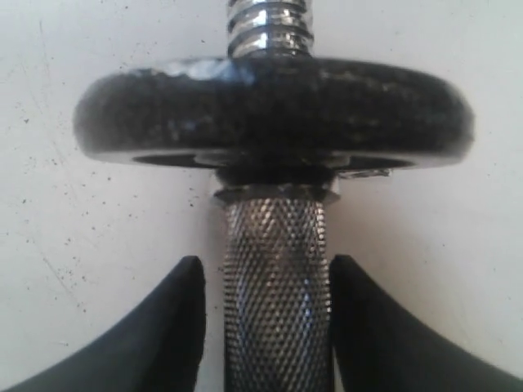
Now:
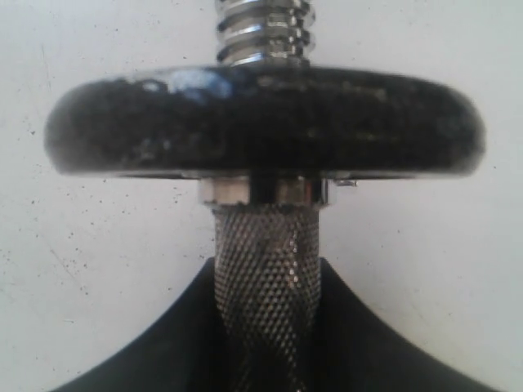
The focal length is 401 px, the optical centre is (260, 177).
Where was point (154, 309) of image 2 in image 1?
hidden
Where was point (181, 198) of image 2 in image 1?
[198, 201]
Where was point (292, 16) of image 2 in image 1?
moved
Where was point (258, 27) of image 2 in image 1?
moved
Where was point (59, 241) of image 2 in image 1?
[53, 248]
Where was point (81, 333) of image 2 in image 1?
hidden
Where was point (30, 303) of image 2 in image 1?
[17, 321]
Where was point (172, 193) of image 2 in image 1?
[188, 195]
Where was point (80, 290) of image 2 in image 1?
[77, 307]
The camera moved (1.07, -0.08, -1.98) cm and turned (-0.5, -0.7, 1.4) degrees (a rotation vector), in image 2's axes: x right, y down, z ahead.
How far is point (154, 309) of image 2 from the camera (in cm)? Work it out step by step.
Same point in image 1: hidden, so can't triangulate
Estimated depth ≈ 13.7 cm
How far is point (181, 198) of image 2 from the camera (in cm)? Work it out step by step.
Same point in image 1: (198, 201)
Lens distortion: small
With the camera's turn undone = (198, 201) rotated by (0.5, 0.7, -1.4) degrees = (204, 199)
Shift in x = 204 - 181 = 23 px
Pixels from centre = 204 - 260 = -56 px
Depth = (focal length * move right - pixels from centre * move ahead) / shift = (401 * 1.07 - (-56) * (-1.98)) / 23 = (429.07 - 110.88) / 23 = 318.19 / 23 = 13.8 cm
